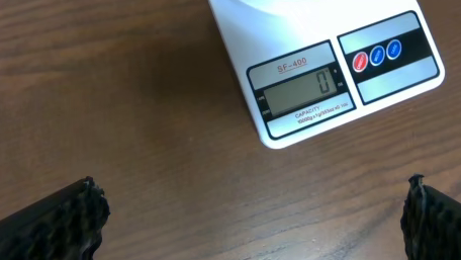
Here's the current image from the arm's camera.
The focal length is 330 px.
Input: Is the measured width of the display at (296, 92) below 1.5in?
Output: yes
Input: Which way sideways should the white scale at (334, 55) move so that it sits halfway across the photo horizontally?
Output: left
